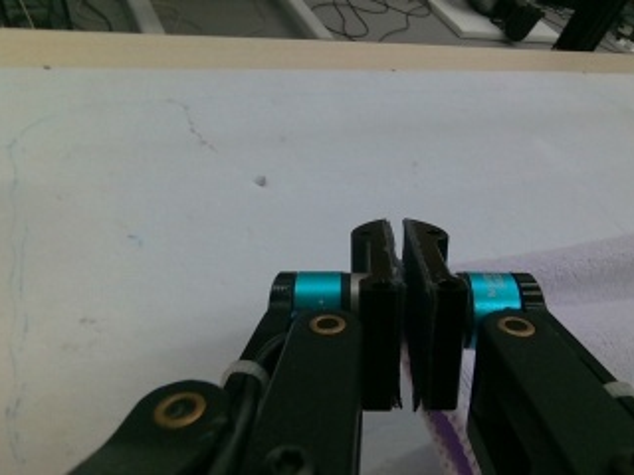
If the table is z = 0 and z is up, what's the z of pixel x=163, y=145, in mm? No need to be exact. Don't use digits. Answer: zero millimetres
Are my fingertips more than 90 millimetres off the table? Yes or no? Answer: no
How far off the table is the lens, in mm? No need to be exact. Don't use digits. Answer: one hundred thirty-seven millimetres
